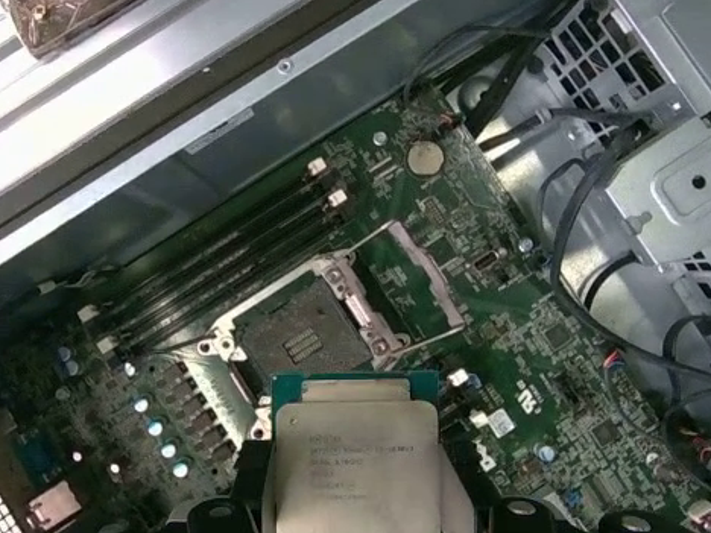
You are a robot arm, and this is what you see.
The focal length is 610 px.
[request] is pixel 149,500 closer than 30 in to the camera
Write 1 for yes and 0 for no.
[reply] 1
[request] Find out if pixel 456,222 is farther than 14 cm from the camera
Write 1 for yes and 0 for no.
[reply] 1
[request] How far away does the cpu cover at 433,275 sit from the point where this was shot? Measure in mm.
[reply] Somewhere near 336 mm.
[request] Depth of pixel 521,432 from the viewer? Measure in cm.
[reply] I'd say 34.1 cm.
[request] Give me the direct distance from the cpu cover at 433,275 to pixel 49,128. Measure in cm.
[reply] ~24.9 cm
